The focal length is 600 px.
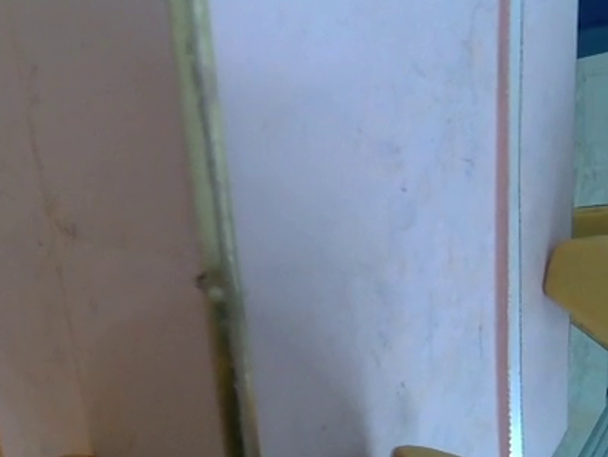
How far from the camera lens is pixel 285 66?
0.07 m

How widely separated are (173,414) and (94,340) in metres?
0.02

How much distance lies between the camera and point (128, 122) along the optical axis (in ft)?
0.21

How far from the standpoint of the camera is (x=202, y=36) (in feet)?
0.20

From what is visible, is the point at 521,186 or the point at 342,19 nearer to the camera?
the point at 342,19

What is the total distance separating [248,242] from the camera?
0.07m

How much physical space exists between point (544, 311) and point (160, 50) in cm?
13.6

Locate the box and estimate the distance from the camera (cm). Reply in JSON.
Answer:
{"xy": [365, 199], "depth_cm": 8.8}

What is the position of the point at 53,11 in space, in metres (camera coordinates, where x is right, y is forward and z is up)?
(-0.029, 0.068, 0.025)

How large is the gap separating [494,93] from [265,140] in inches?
2.98

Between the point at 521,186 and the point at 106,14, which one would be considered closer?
the point at 106,14

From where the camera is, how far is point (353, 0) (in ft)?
0.27

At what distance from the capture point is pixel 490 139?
0.13 meters

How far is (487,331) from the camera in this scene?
0.428 feet

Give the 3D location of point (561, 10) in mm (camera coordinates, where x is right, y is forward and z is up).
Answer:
(65, 163, 56)

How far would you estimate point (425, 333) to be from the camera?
4.13 inches

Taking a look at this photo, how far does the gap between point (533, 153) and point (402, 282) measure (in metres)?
0.07

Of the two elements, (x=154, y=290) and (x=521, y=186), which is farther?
(x=521, y=186)
